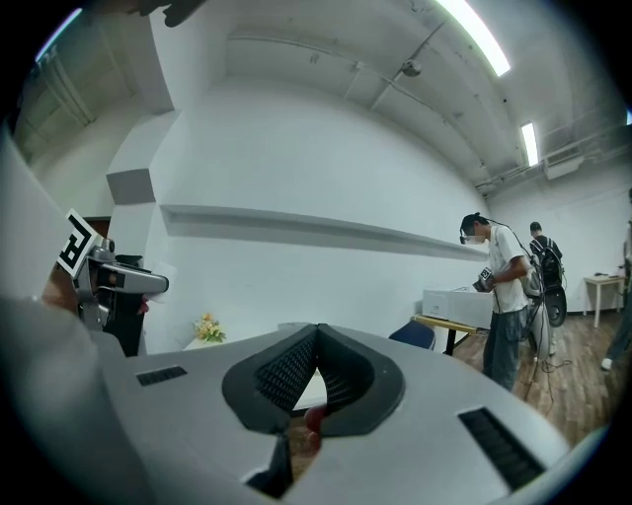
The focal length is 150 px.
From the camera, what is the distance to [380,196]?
43.02 inches

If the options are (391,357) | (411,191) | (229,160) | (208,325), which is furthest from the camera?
(411,191)

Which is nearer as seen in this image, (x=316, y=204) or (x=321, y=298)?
(x=316, y=204)

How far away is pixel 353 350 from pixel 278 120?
141.1 cm

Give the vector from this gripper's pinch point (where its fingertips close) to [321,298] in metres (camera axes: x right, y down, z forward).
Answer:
(0.037, 0.263, 0.890)

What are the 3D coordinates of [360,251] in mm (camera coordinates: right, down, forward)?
(345, -10, 1147)

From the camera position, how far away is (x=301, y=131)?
3.173ft

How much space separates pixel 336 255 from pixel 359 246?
0.744ft

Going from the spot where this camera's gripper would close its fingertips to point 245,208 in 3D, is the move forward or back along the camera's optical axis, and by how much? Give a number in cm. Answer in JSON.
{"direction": "forward", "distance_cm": 66.2}

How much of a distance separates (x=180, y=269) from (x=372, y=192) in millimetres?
1441

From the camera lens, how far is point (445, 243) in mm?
1414

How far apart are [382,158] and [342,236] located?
2.871 feet

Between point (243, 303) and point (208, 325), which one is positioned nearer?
point (208, 325)

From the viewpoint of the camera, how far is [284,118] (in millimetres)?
942

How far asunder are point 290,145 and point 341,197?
524mm

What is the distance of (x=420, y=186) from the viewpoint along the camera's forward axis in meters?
1.32

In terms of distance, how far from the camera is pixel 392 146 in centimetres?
129.7

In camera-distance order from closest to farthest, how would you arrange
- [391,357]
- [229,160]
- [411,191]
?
1. [391,357]
2. [229,160]
3. [411,191]

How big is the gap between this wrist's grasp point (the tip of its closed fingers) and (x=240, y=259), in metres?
0.89

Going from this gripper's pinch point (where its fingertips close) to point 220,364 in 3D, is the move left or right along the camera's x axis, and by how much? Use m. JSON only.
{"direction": "left", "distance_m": 0.035}

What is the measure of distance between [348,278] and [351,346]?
103.9cm

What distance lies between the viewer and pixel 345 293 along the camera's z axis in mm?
1057

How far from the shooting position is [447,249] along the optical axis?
1610mm

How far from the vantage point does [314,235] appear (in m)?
1.04

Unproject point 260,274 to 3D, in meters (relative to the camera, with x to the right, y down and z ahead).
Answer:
(-0.355, 0.140, 0.893)

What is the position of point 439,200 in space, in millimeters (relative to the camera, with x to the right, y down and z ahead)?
(1464, -617, 1434)

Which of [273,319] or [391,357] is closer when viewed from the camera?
[391,357]
